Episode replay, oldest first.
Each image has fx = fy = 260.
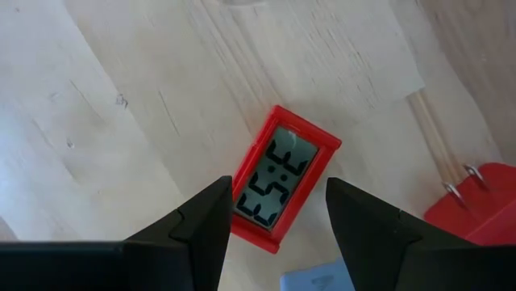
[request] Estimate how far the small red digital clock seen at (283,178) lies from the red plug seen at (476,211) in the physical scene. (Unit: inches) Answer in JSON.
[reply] {"answer_in": 3.6}
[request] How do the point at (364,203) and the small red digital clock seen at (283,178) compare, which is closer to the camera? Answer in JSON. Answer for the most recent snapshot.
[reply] {"answer": "point at (364,203)"}
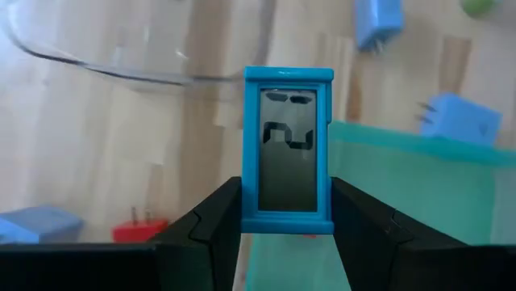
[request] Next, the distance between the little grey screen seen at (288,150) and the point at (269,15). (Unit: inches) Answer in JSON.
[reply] {"answer_in": 9.1}
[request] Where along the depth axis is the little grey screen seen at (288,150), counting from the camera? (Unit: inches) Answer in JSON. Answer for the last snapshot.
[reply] {"answer_in": 4.0}
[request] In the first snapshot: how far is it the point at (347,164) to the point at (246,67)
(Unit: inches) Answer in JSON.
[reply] {"answer_in": 2.9}
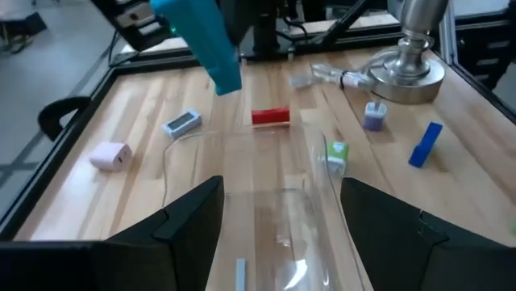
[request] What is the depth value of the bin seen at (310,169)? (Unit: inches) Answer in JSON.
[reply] {"answer_in": 15.2}
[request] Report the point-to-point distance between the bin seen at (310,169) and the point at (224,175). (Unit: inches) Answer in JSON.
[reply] {"answer_in": 5.1}
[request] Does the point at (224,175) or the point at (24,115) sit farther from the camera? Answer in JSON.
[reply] {"answer": "point at (24,115)"}
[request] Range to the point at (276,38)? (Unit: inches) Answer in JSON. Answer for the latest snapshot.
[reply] {"answer_in": 24.8}
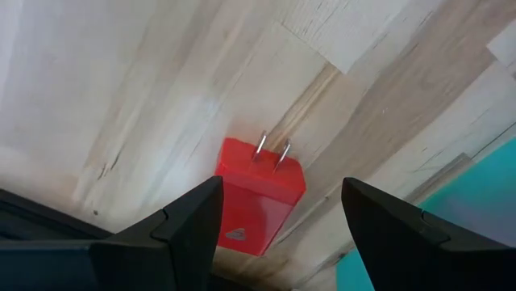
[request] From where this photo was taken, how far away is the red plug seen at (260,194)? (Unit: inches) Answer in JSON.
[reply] {"answer_in": 5.3}
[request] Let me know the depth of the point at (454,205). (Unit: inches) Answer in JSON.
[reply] {"answer_in": 6.6}
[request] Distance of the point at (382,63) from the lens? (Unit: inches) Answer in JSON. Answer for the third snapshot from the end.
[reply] {"answer_in": 11.3}
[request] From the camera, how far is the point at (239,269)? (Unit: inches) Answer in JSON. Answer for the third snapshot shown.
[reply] {"answer_in": 11.6}
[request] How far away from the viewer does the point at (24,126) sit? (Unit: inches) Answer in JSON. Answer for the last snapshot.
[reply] {"answer_in": 5.7}
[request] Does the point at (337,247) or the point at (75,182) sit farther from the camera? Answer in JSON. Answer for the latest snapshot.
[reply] {"answer": "point at (337,247)"}
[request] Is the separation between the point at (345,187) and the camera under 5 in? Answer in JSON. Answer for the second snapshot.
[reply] {"answer": true}
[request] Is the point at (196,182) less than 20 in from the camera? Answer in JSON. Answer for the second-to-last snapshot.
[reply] {"answer": true}
